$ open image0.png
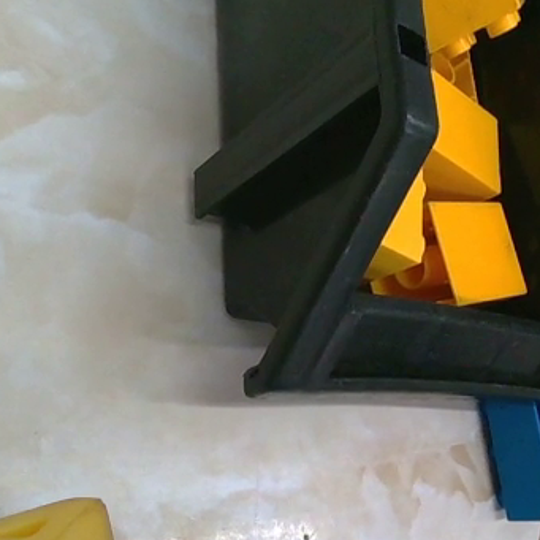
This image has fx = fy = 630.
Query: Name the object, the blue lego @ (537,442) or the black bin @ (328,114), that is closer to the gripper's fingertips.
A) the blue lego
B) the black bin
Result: B) the black bin
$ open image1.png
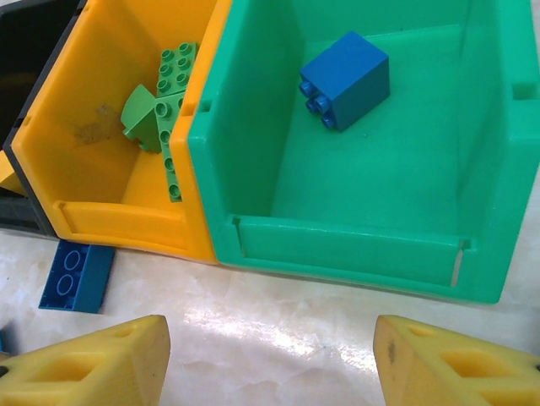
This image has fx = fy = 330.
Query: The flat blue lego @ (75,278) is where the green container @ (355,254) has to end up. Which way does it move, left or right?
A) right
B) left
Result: B) left
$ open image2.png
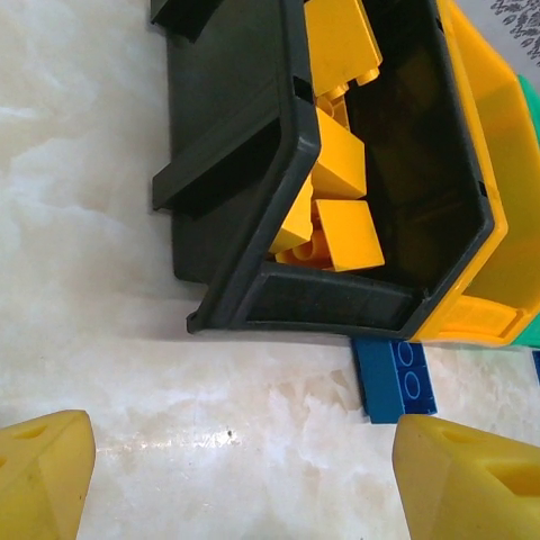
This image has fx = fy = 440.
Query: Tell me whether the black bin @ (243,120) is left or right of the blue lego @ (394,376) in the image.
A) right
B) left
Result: B) left
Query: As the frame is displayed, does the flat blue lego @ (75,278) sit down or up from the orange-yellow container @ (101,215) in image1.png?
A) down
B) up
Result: A) down
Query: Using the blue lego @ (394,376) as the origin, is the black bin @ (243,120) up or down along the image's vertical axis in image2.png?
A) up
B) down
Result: A) up
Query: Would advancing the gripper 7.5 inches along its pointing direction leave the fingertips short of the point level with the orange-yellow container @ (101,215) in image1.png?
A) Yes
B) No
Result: B) No
